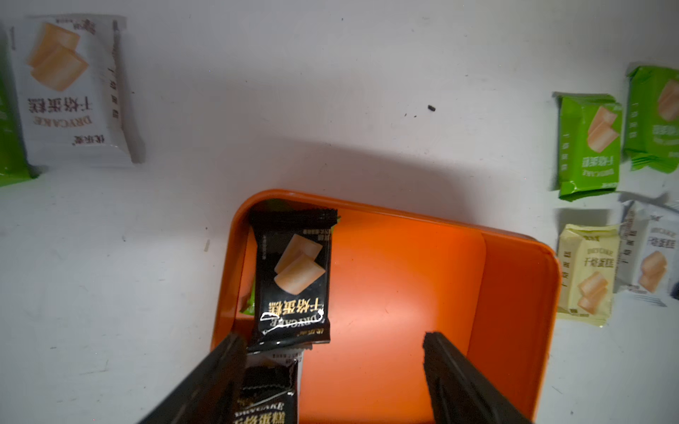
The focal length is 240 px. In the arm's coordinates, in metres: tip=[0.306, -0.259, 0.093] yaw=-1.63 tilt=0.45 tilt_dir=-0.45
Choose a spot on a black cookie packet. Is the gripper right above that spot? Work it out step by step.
Black cookie packet: pixel (293, 236)
Where the gripper would land: (322, 292)
Offset right in the image ≈ -0.016 m
Offset up in the image ≈ 0.033 m
Image right, in the arm's axes = (cos(yaw), sin(yaw)) = (cos(-1.63), sin(-1.63)) = (-0.059, -0.998)
Image up, in the arm's axes = (-sin(yaw), cos(yaw)) = (0.998, -0.059)
Move = offset right · image right + offset up · image up = -0.016 · (-0.059, -0.998) + 0.033 · (0.998, -0.059) = (0.034, 0.014) m
Target = tip + move = (0.306, -0.259) + (0.034, 0.014) = (0.340, -0.245) m
Distance to move = √(0.034² + 0.014²) = 0.037 m
Lined up (within 0.02 m)? 0.037 ≥ 0.02, so no
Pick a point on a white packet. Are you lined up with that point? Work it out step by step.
White packet: pixel (62, 49)
Where the gripper would land: (322, 292)
Offset right in the image ≈ -0.141 m
Offset up in the image ≈ 0.132 m
Image right, in the arm's axes = (cos(yaw), sin(yaw)) = (cos(-1.63), sin(-1.63)) = (-0.059, -0.998)
Image up, in the arm's axes = (-sin(yaw), cos(yaw)) = (0.998, -0.059)
Move = offset right · image right + offset up · image up = -0.141 · (-0.059, -0.998) + 0.132 · (0.998, -0.059) = (0.140, 0.133) m
Target = tip + move = (0.306, -0.259) + (0.140, 0.133) = (0.446, -0.126) m
Distance to move = √(0.140² + 0.133²) = 0.193 m
Lined up (within 0.02 m)? 0.193 ≥ 0.02, so no
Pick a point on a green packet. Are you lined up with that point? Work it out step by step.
Green packet: pixel (590, 115)
Where the gripper would land: (322, 292)
Offset right in the image ≈ 0.209 m
Offset up in the image ≈ 0.110 m
Image right, in the arm's axes = (cos(yaw), sin(yaw)) = (cos(-1.63), sin(-1.63)) = (-0.059, -0.998)
Image up, in the arm's axes = (-sin(yaw), cos(yaw)) = (0.998, -0.059)
Move = offset right · image right + offset up · image up = 0.209 · (-0.059, -0.998) + 0.110 · (0.998, -0.059) = (0.097, -0.215) m
Target = tip + move = (0.306, -0.259) + (0.097, -0.215) = (0.403, -0.474) m
Distance to move = √(0.097² + (-0.215)²) = 0.236 m
Lined up (within 0.02 m)? 0.236 ≥ 0.02, so no
